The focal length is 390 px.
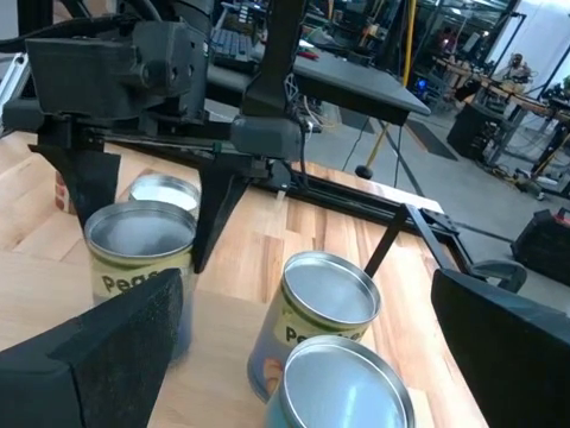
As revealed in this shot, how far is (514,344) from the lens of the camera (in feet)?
0.251

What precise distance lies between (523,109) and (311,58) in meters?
3.443

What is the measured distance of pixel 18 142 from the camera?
537mm

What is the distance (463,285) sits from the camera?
9.3 cm

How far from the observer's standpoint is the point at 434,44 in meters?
4.631

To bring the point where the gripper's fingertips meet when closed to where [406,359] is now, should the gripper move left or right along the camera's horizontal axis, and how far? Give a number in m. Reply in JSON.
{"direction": "right", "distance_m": 0.124}

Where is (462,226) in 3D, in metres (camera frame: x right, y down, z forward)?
(1.210, 0.085, 2.640)

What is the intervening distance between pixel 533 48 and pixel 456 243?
15.026ft

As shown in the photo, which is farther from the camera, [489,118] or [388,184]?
[489,118]

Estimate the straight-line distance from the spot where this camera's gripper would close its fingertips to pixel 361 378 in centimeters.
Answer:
11.3

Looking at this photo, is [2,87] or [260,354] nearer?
[260,354]

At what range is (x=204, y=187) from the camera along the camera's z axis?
23.0cm

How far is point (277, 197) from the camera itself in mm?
625

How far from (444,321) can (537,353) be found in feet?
0.100

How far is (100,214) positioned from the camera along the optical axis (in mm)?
241

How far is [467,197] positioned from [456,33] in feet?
7.942

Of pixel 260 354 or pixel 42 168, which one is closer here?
pixel 260 354

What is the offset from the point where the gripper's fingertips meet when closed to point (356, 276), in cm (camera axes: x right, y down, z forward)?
(4.1, 2.4, 15.9)

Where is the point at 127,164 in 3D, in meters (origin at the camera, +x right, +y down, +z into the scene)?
(-0.236, -0.074, 0.573)

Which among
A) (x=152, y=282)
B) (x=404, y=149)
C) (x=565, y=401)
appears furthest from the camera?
(x=404, y=149)

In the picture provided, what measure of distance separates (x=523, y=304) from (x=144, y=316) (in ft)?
0.260

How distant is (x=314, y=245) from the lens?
54.8 cm

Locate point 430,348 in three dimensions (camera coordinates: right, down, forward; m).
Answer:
(0.168, 0.156, 0.447)

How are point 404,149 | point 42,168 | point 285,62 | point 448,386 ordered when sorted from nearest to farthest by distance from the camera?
1. point 285,62
2. point 448,386
3. point 42,168
4. point 404,149

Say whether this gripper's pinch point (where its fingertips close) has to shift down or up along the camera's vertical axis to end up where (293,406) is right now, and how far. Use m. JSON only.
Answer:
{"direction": "down", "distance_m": 0.067}

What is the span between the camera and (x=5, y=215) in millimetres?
409

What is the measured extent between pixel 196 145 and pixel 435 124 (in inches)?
199.15
